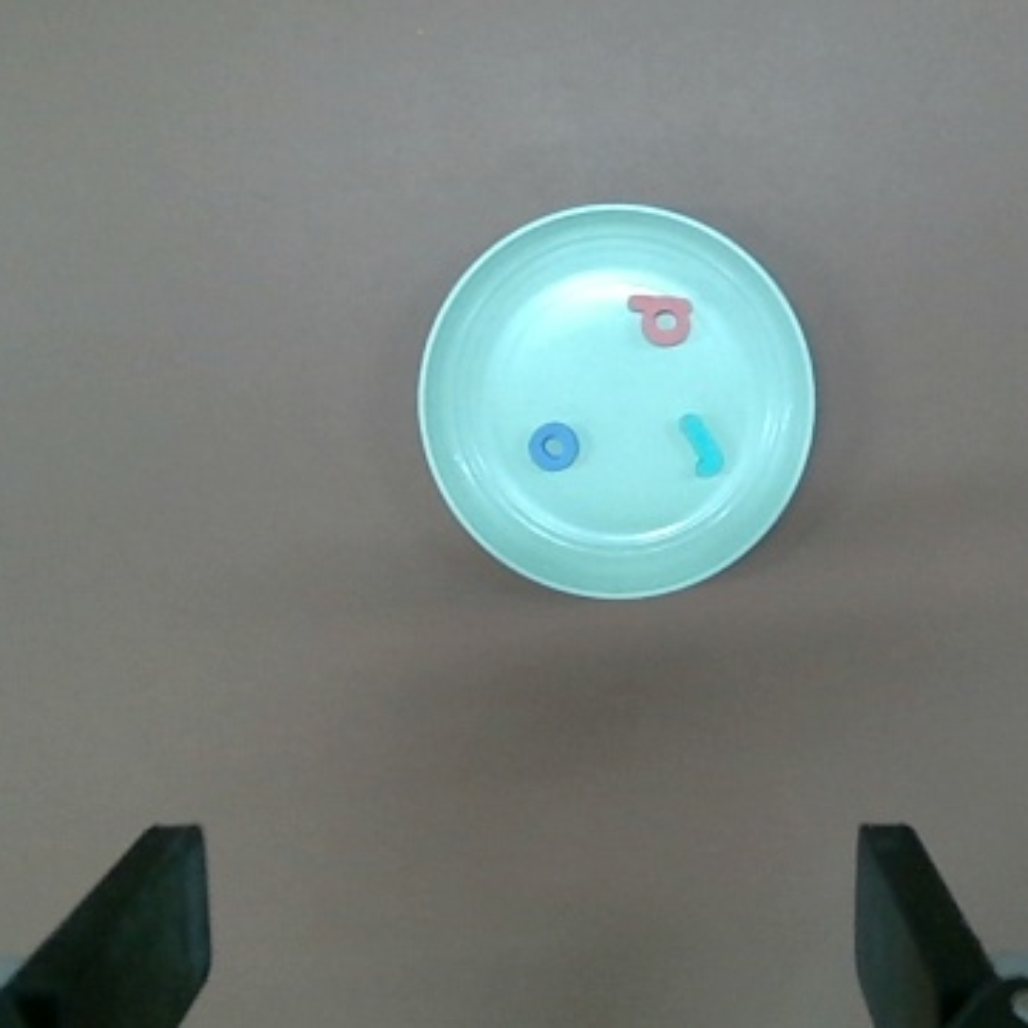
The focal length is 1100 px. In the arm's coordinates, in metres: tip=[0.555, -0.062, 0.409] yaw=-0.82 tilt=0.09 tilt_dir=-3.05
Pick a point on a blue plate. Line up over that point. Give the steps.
Blue plate: at (617, 393)
Where the gripper would land: (627, 429)
Offset right in the picture: about -0.004 m
Offset up in the picture: about 0.019 m
Picture right, in the arm's axes = (cos(yaw), sin(yaw)) = (cos(-0.82), sin(-0.82)) = (0.682, -0.731)
Picture up, in the arm's axes = (-sin(yaw), cos(yaw)) = (0.731, 0.682)
Move = offset right * picture right + offset up * picture up = -0.004 * (0.682, -0.731) + 0.019 * (0.731, 0.682) = (0.011, 0.016) m
New position = tip + move = (0.555, -0.062) + (0.011, 0.016) = (0.566, -0.046) m
Length of the move = sqrt(0.011^2 + 0.016^2) = 0.019 m
Lined up to begin with (within 0.02 m)? 0.019 < 0.02, so yes
